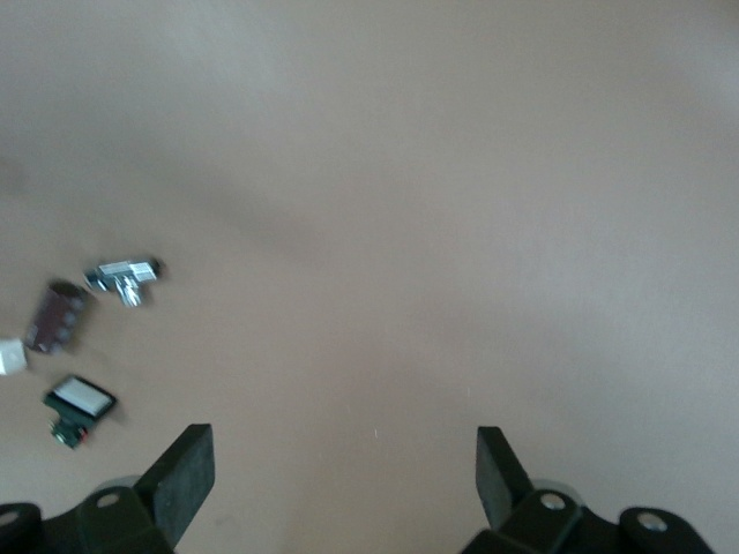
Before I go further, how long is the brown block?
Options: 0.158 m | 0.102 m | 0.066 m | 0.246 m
0.066 m
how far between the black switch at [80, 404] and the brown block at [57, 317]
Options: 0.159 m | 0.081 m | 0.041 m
0.081 m
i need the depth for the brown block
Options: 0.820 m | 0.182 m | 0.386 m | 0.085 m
0.386 m
